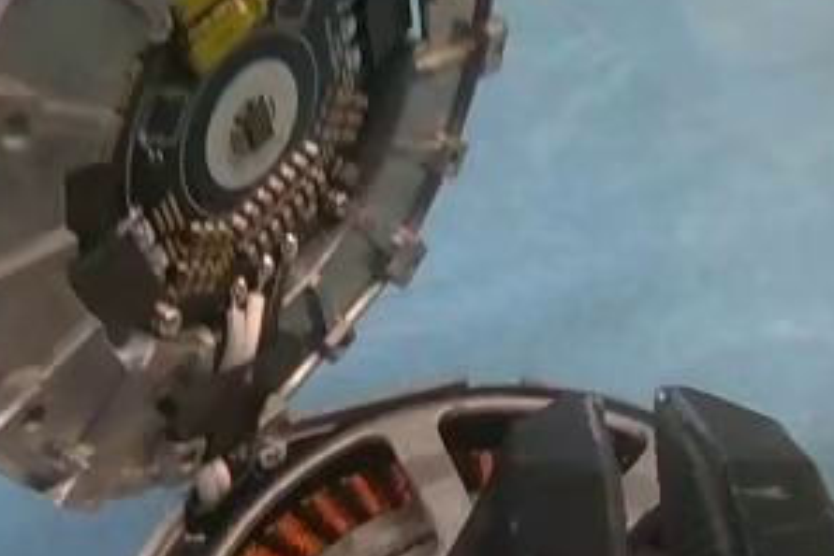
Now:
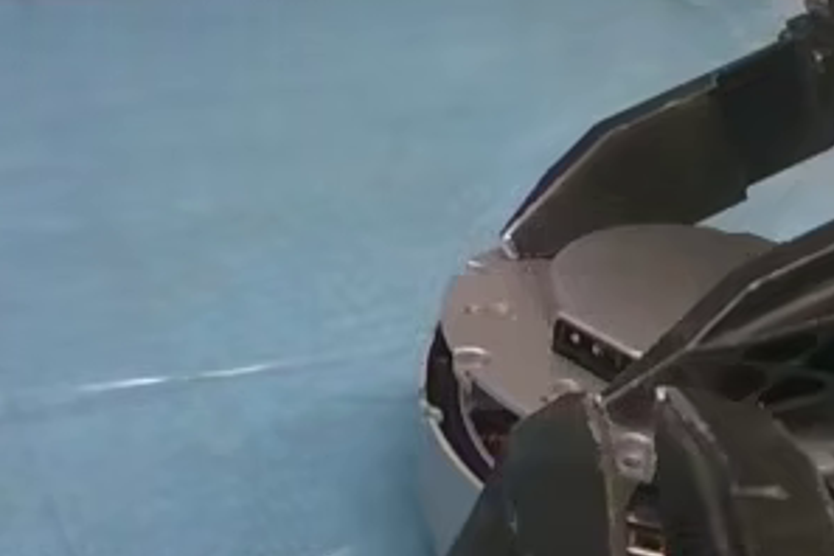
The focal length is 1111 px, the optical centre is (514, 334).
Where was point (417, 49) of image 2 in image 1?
out of view
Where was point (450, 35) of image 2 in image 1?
out of view
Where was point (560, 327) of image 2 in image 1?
moved
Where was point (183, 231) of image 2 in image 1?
out of view
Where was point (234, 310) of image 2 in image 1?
out of view
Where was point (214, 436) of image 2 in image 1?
out of view
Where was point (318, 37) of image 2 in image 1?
out of view
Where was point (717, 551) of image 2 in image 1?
on the gripper
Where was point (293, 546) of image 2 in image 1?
out of view
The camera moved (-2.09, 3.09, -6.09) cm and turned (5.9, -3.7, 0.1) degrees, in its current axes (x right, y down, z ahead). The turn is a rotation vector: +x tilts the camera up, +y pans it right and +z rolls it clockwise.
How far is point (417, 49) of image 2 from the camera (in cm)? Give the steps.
Match in image 1: out of view, so can't triangulate
Depth ≈ 41.5 cm
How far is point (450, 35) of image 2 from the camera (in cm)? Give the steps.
Match in image 1: out of view, so can't triangulate
Depth ≈ 43.2 cm
